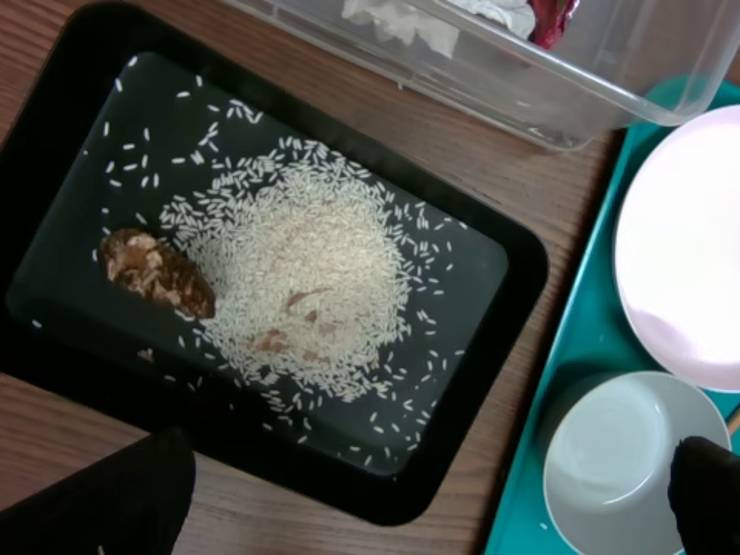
(1) Test item: indicate whether the black tray at (20,275) is located left or right of the gripper.
Solution: The black tray at (20,275)? left.
(2) Determine the axial distance between the fingertips and the black tray at (20,275). Roughly is fine.
Solution: Around 7 inches forward.
